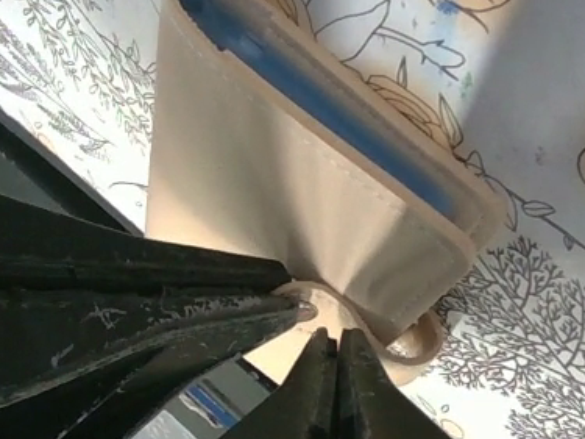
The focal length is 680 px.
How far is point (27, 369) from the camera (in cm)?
9.5
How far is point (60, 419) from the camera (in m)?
0.121
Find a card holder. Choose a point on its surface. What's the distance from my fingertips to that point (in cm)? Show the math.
Where the fingertips would meet: pixel (339, 341), depth ≈ 14.9 cm
Card holder: pixel (297, 178), depth ≈ 13.1 cm
Ahead = object depth - fingertip depth = 13.1 - 14.9 = -1.8 cm
Right of the fingertips ≈ -0.8 cm
Down from the fingertips ≈ -3.4 cm
Total distance = √(ahead² + right² + down²) = √((-1.8)² + (-0.8)² + (-3.4)²) = 3.9 cm
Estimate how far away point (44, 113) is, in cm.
22.8
